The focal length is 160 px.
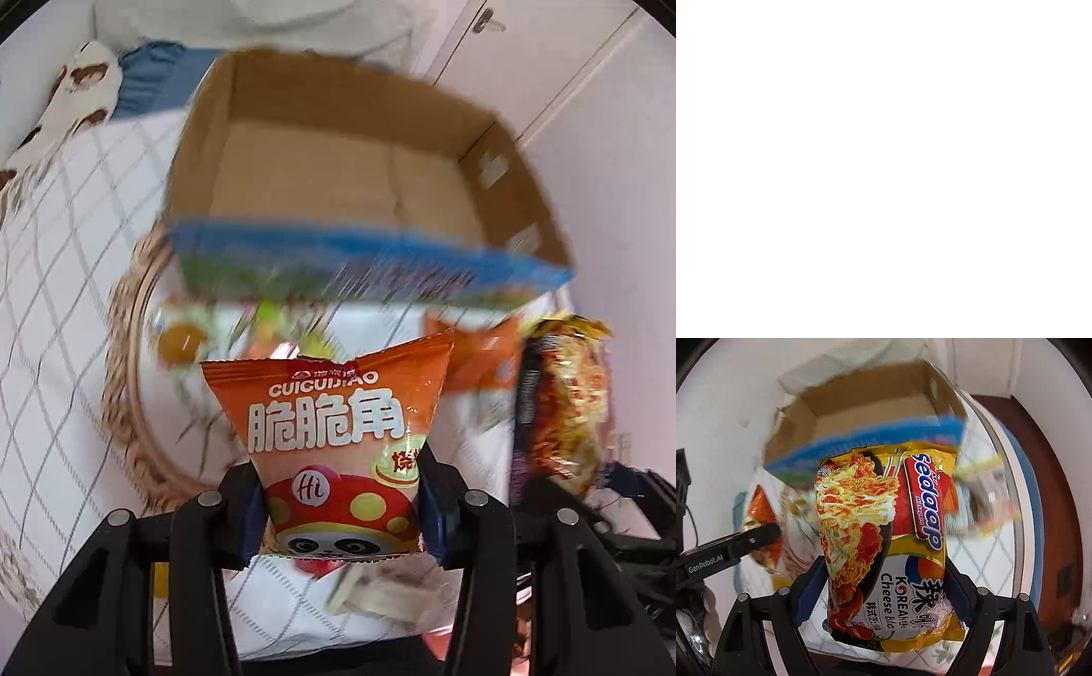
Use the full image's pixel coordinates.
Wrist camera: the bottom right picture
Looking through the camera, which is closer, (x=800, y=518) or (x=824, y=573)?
(x=824, y=573)

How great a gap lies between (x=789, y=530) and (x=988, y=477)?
436mm

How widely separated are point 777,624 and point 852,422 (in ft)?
1.41

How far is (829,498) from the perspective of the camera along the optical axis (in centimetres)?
10.3

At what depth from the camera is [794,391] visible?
1.16 metres

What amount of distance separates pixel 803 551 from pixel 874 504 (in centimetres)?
30.3

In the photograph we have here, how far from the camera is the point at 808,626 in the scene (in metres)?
0.29

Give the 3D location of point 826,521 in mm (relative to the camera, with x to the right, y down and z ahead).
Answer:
(-36, 5, 99)

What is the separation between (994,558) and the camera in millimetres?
214

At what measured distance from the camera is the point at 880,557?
89 mm

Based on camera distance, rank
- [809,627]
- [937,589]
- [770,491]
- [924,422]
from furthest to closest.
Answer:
[770,491] → [809,627] → [924,422] → [937,589]

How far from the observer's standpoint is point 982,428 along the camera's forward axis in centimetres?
27.3

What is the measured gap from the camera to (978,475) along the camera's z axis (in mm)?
217

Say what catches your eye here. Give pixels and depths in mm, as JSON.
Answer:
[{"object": "yellow Sedaap noodle packet", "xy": [884, 533], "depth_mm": 91}]

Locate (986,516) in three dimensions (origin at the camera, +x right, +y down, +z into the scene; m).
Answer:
(0.162, 0.006, 0.216)

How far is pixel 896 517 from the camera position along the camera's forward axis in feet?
0.30

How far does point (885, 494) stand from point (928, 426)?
15.0 centimetres

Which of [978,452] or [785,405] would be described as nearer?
[978,452]
